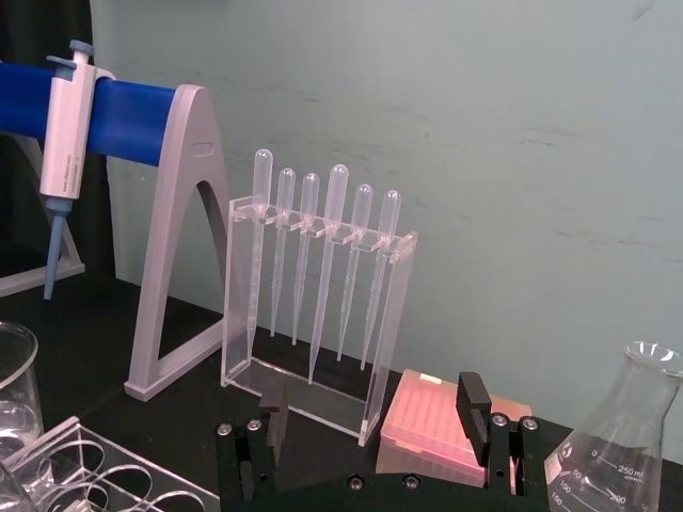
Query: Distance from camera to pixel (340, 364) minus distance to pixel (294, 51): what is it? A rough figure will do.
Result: Roughly -23 centimeters.
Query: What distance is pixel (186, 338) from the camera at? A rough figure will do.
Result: Roughly 50 centimeters.
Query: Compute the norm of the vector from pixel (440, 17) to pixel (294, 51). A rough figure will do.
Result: Roughly 25 centimeters.
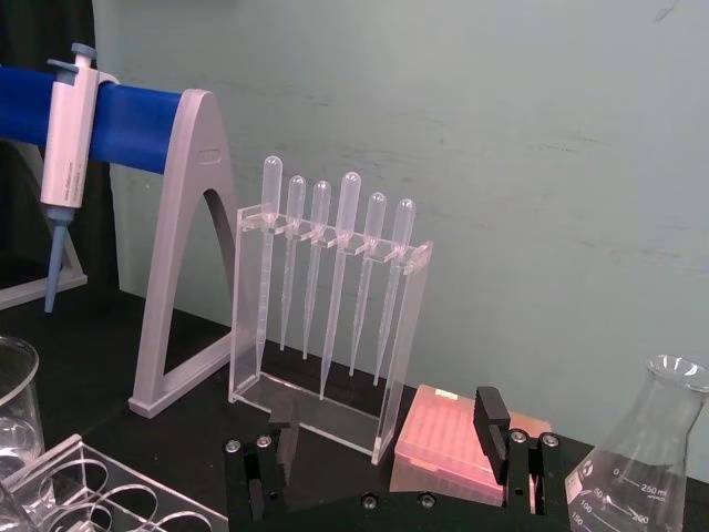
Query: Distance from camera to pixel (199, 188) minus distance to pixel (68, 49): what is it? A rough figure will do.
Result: Roughly -41 centimeters.
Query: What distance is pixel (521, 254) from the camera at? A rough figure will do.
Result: Roughly 68 centimeters.
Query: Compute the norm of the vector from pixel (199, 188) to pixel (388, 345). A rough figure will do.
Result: Roughly 49 centimeters.
